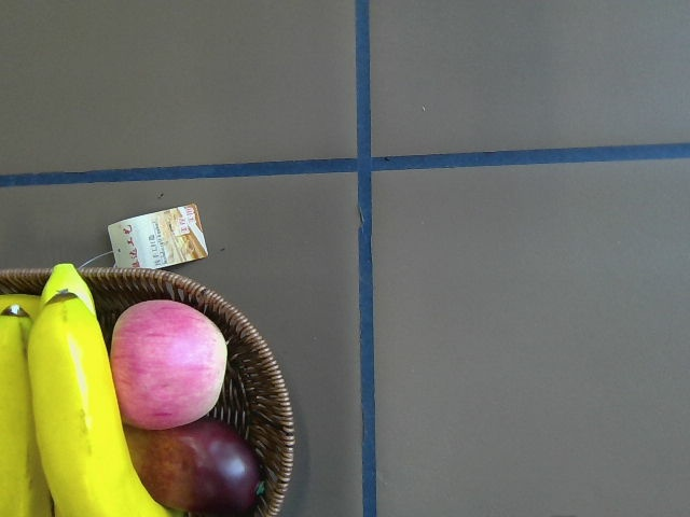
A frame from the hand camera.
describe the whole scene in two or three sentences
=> A brown wicker basket holding yellow bananas, a pink apple and a shiny dark red fruit is partly in view at the lower left. A printed paper tag lies just outside its rim. The rest is a mostly bare grey-brown surface crossed by blue lines.
For this image, determine the depth of the paper tag @ (x=157, y=234). Tell me briefly.
=> Approximately 37.7 cm.
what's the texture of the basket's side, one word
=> Woven
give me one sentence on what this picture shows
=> A brown basket of fruit, with bananas, a pink apple and a dark red fruit, sits at the lower left of a grey-brown surface divided by blue lines.
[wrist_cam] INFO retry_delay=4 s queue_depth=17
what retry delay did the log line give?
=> 4 s
